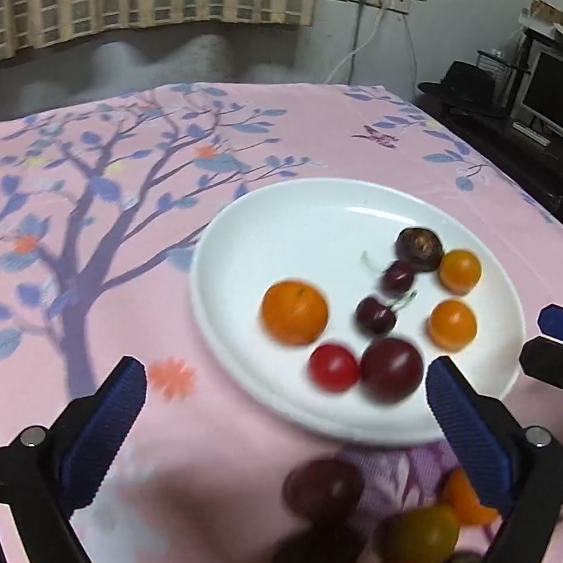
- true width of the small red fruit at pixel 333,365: 0.03 metres
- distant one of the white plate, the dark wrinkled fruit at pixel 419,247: the white plate
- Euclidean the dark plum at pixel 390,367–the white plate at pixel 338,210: 0.19 metres
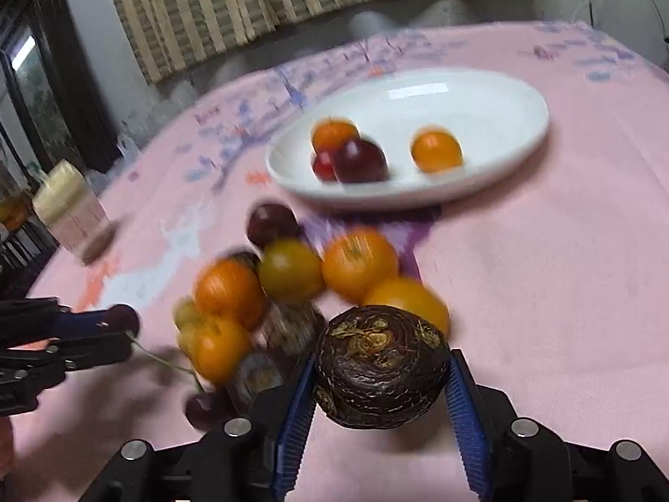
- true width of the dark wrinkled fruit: 0.04 metres
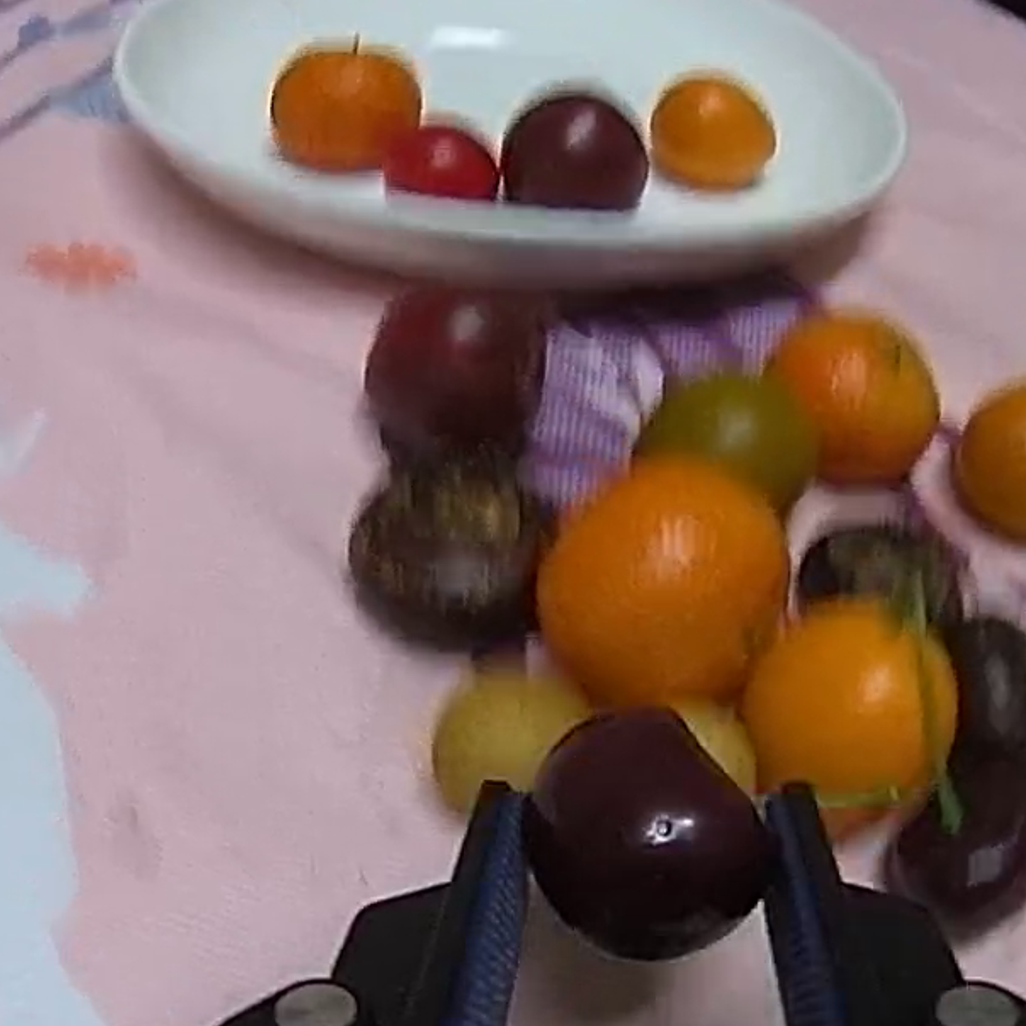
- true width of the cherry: 0.03 metres
